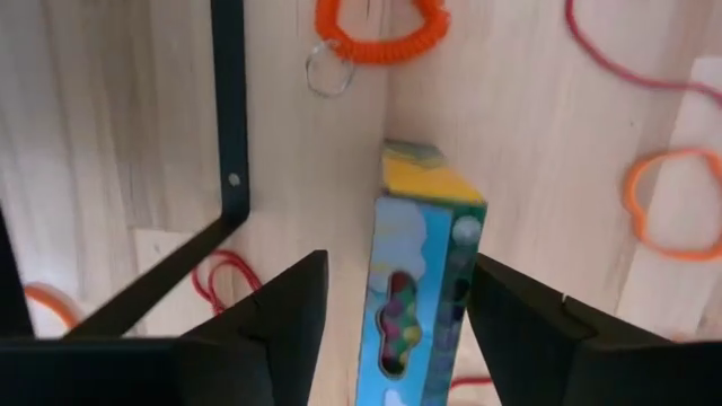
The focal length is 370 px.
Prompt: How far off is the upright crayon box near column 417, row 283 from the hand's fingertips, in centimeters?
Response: Roughly 1.9 centimeters

